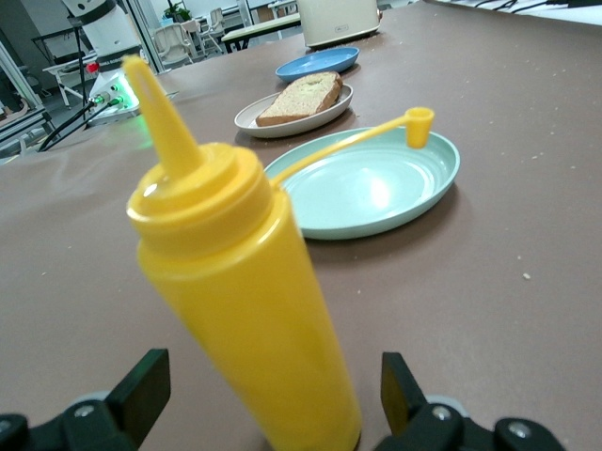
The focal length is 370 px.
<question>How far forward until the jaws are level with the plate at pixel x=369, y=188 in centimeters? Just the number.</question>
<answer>20.4</answer>
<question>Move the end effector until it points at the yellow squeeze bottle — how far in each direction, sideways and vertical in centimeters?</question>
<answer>1.0 left, then 6.2 up</answer>
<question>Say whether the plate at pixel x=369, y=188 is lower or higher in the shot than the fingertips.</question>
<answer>higher</answer>
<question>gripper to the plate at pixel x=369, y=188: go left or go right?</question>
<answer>right</answer>
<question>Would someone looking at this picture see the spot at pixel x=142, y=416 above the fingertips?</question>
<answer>no</answer>
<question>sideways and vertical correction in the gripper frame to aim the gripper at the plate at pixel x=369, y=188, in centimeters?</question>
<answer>7.7 right, then 7.5 up</answer>
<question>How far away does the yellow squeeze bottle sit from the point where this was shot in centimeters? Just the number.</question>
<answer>8.9</answer>
